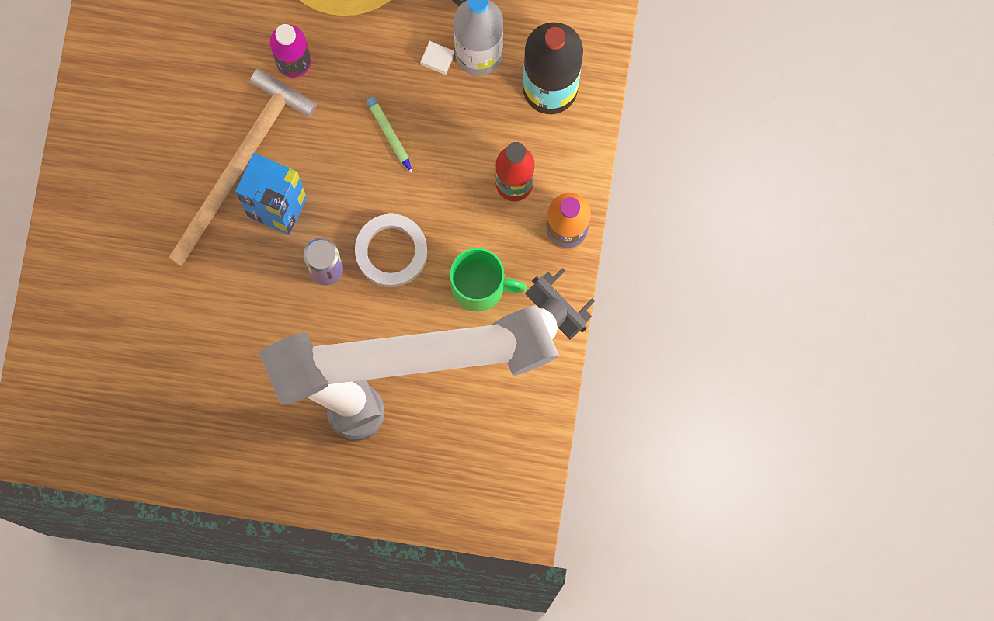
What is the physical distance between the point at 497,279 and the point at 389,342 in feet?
2.299

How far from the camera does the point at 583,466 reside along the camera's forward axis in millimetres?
4616

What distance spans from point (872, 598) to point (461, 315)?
42.99 inches

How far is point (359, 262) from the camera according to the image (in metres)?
3.953

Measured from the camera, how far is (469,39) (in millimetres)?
3833

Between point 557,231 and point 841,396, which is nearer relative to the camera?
point 557,231

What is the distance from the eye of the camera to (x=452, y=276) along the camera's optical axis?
386.7 centimetres

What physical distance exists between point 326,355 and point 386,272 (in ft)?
2.311

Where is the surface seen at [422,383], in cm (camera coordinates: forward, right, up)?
(394.8, -11.8, -11.4)

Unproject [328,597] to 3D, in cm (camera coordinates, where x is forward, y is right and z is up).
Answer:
(457.9, -30.6, -52.2)

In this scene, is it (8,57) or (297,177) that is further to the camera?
(8,57)

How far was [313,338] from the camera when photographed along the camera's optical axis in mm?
3959

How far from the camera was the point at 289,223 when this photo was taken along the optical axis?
3.929 meters

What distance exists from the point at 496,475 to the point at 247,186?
597 millimetres

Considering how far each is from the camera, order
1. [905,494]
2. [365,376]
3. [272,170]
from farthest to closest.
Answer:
[905,494]
[272,170]
[365,376]

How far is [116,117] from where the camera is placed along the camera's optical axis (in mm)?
4012

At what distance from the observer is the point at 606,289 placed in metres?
4.667
